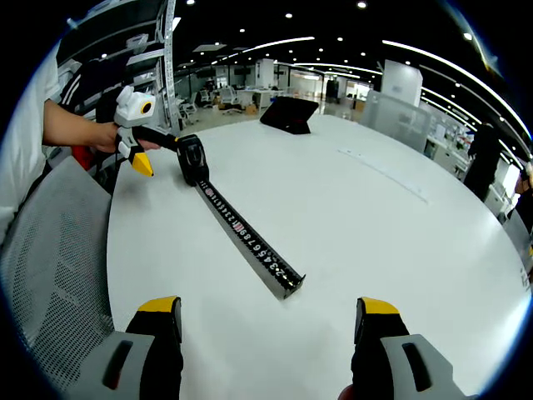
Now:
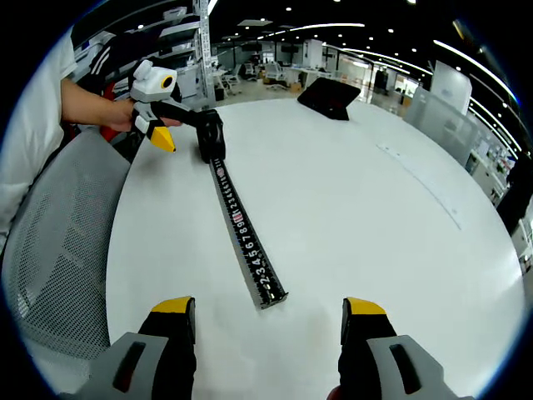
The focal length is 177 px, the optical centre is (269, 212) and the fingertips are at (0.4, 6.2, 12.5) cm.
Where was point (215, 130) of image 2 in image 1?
[199, 153]
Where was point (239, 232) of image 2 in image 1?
[243, 238]
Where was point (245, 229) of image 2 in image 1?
[248, 235]
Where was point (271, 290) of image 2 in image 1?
[287, 279]
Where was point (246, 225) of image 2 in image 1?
[248, 232]
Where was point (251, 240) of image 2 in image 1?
[257, 243]
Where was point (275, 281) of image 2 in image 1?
[289, 270]
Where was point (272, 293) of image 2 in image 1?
[290, 281]
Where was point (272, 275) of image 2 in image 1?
[286, 266]
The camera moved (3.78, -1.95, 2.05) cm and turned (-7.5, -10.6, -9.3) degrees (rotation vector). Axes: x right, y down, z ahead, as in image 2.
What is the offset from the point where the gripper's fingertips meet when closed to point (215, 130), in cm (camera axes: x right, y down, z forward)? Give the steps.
Same point in image 1: (199, 153)
Lens distortion: large, but it has little effect on this depth
With the camera's turn undone = (199, 153) rotated by (7.5, 10.6, 9.3) degrees = (244, 121)
Parallax in x = 244 - 215 = 29 px
Pixels from centre = 244 - 269 = -25 px
Depth = (focal length * move right - pixels from centre * move ahead) / parallax = (177 * 3.78 - (-25) * 2.05) / 29 = (669.06 - (-51.25)) / 29 = 720.31 / 29 = 24.8 cm
Right of the camera ~ -8.5 cm
Down from the camera ~ -12.9 cm
Offset = (right, down, depth) - fingertips = (-8.5, -12.9, 24.8) - (0.4, 6.2, 12.5) = (-8.9, -19.1, 12.3) cm
Between the fingers? no
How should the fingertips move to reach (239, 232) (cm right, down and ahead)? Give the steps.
Same point in image 1: (243, 238)
Lens distortion: small
With the camera's turn undone = (243, 238) rotated by (7.5, 10.6, 9.3) degrees = (274, 213)
Parallax in x = 274 - 239 = 35 px
Pixels from centre = 274 - 269 = 5 px
Depth = (focal length * move right - pixels from centre * move ahead) / parallax = (177 * 3.78 - 5 * 2.05) / 35 = (669.06 - 10.25) / 35 = 658.81 / 35 = 18.8 cm
Right of the camera = (x - centre x) * depth / focal length = (239 - 269) * 18.8 / 177 = -3.2 cm
Down from the camera = (y - centre y) * depth / focal length = (232 - 212) * 18.8 / 177 = 2.1 cm
Offset = (right, down, depth) - fingertips = (-3.2, 2.1, 18.8) - (0.4, 6.2, 12.5) = (-3.6, -4.1, 6.3) cm
Between the fingers? no
